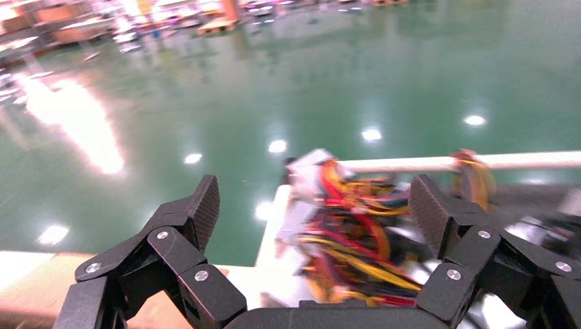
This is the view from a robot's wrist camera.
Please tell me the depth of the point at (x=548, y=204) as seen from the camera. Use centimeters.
Around 53.6 centimeters
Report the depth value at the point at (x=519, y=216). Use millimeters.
Around 531 millimeters
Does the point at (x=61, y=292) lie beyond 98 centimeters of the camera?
No
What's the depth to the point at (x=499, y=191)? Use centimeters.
Around 58.3 centimeters
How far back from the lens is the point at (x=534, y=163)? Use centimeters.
Around 53.1 centimeters
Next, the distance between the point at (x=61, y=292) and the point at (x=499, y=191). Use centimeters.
Around 80.3 centimeters
